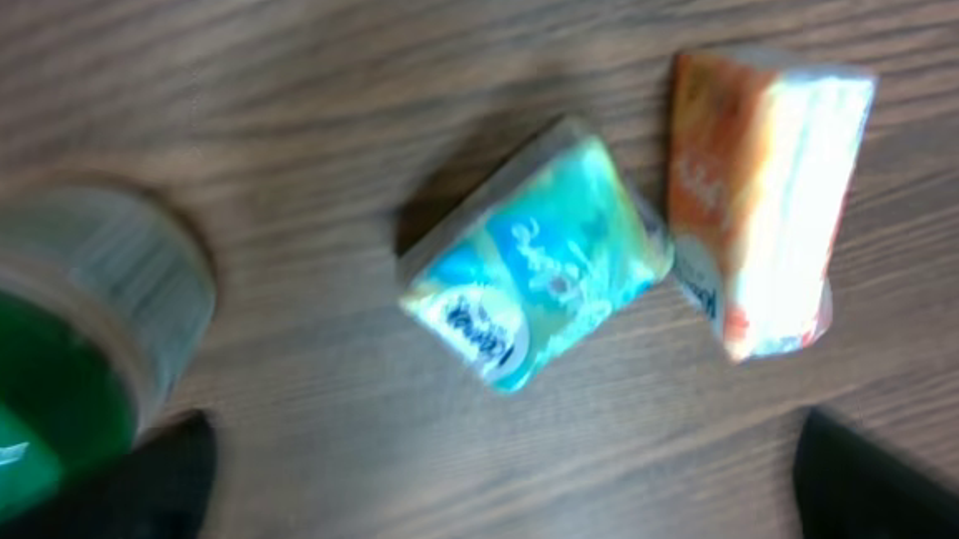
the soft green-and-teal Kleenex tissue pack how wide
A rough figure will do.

7 cm

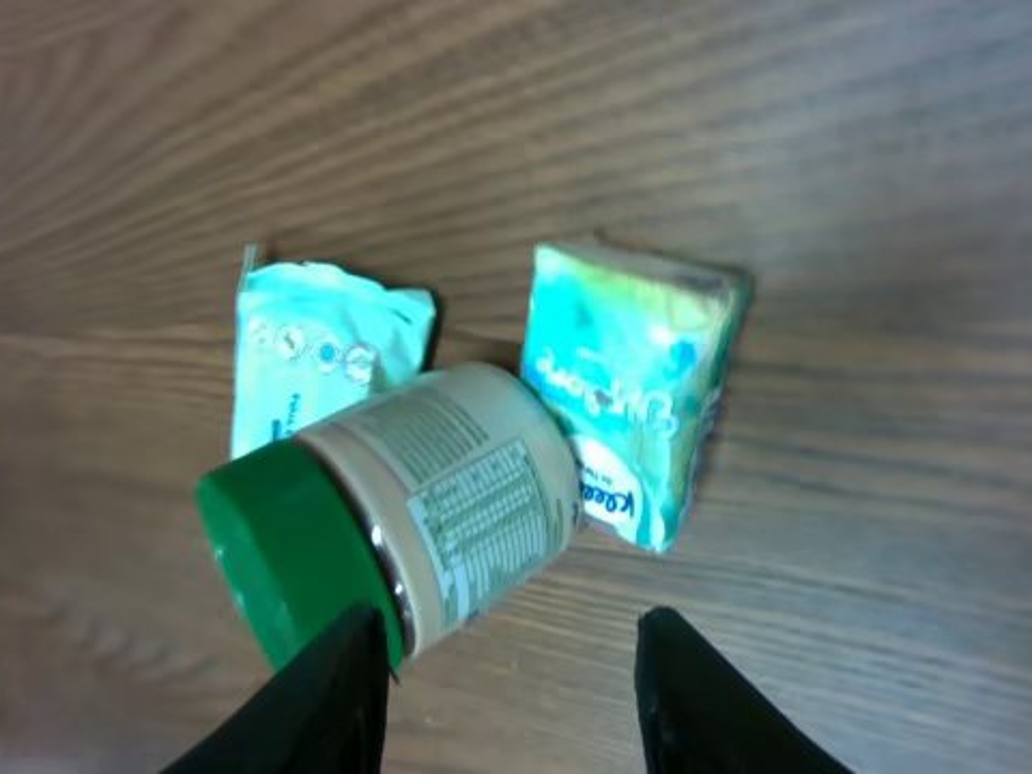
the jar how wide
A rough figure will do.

6 cm

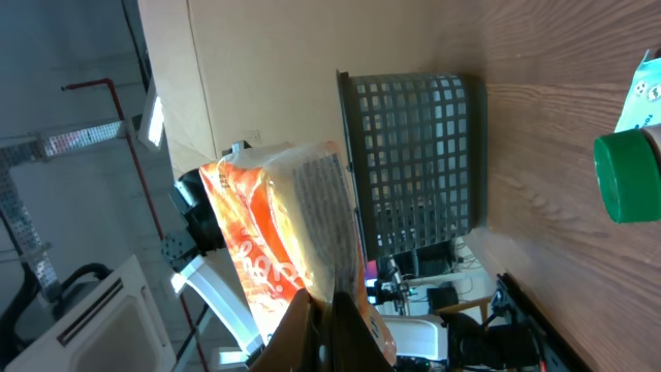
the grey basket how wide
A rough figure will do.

24 cm

